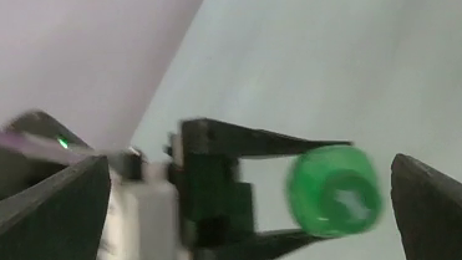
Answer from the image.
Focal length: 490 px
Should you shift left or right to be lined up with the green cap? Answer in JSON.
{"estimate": "right"}
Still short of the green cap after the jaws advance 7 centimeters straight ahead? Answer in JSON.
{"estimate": false}
